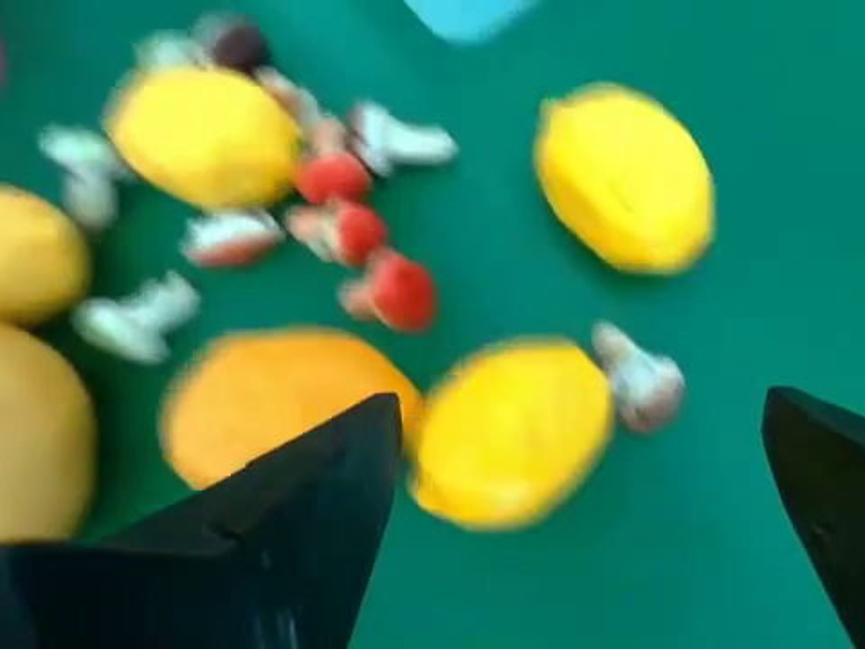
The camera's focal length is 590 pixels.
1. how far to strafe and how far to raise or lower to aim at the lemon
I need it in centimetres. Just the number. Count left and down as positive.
(1.3, 4.1)
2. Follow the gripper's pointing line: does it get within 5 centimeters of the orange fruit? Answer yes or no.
no
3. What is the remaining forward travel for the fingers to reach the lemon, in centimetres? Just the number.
6.8
